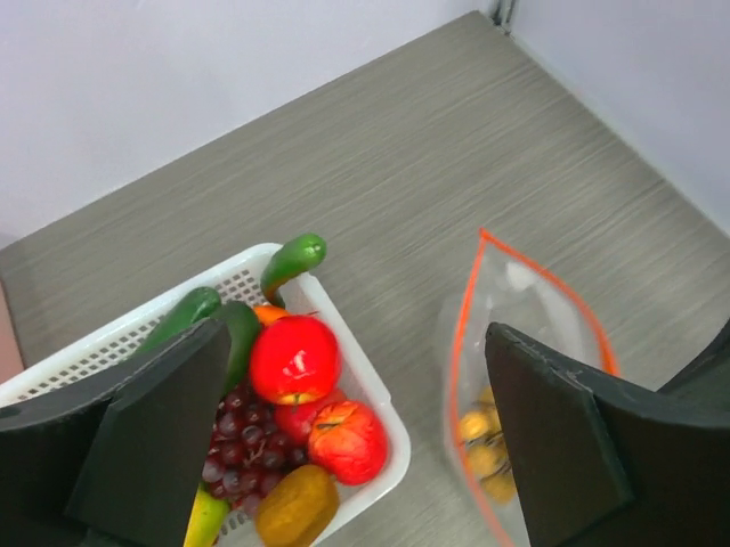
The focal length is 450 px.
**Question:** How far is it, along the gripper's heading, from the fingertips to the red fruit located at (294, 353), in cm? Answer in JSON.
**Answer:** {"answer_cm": 10.5}

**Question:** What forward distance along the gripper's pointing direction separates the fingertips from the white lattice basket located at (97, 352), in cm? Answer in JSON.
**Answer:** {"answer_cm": 13.8}

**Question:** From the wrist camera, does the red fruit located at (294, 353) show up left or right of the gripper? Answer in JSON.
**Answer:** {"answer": "left"}

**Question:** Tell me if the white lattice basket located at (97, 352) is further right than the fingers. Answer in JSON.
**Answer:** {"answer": false}

